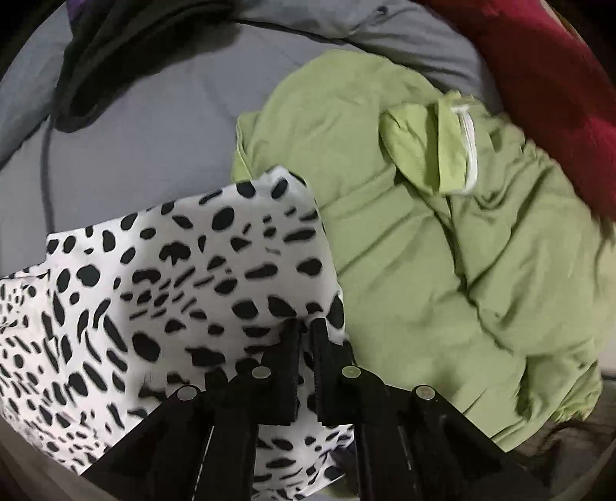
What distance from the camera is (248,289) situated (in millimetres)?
106

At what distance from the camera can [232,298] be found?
0.339 feet

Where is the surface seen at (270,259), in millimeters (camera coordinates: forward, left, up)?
(111, 18, -4)

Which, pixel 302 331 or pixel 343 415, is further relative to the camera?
pixel 302 331

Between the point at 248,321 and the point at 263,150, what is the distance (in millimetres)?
92

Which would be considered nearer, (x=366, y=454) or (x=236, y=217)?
(x=366, y=454)

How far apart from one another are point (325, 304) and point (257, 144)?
96 millimetres

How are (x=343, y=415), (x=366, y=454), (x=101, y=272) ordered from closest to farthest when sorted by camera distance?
1. (x=366, y=454)
2. (x=343, y=415)
3. (x=101, y=272)

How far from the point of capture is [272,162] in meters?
0.13

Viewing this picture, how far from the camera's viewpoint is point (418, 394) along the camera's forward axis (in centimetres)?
5.8

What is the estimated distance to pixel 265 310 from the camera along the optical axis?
0.10m

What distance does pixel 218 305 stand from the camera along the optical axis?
0.332 feet

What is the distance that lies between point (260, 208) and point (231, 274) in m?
0.04

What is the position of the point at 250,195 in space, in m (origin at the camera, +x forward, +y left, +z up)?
(0.118, 0.029, 0.028)

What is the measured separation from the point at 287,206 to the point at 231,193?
1.17 inches

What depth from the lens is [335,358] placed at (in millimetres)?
82

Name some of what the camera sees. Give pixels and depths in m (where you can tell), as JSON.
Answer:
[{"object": "grey bed sheet", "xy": [153, 138], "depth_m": 0.126}, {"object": "white band", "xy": [468, 150]}]

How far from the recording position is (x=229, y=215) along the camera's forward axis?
0.11m
